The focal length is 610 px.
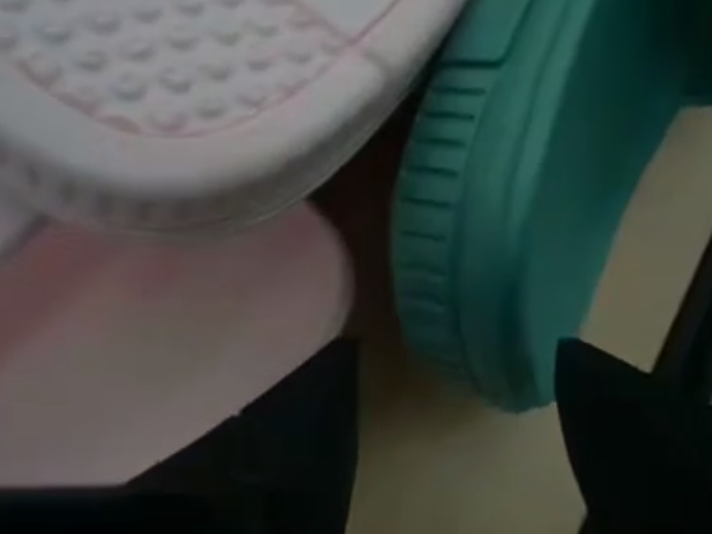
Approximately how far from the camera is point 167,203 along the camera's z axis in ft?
0.284

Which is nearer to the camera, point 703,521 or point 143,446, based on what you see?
point 703,521

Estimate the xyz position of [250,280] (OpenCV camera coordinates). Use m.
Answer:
(-0.025, 0.003, 0.148)

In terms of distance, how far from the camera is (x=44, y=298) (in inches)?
5.16

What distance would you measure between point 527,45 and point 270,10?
0.047m

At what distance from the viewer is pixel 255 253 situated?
0.150m

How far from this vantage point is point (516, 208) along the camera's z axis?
0.335 ft

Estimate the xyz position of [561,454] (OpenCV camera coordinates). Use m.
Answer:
(0.055, 0.050, 0.157)

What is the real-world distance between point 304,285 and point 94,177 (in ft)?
0.237

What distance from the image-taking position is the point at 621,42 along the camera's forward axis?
0.132 meters

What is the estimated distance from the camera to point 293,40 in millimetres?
92

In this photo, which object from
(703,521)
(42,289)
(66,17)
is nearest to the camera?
(703,521)

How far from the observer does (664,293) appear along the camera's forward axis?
18.2 centimetres

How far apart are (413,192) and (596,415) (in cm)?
4.8

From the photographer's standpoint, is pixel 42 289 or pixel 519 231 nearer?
pixel 519 231

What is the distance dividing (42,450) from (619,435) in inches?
4.36

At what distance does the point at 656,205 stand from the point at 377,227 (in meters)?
0.099

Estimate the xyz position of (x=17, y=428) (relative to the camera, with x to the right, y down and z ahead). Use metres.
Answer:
(-0.068, 0.033, 0.128)

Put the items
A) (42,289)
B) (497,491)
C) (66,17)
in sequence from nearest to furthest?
1. (66,17)
2. (42,289)
3. (497,491)

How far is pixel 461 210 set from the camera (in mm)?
104

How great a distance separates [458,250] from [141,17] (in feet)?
0.197

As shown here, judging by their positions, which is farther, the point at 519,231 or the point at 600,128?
the point at 600,128

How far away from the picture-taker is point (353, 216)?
0.533 feet
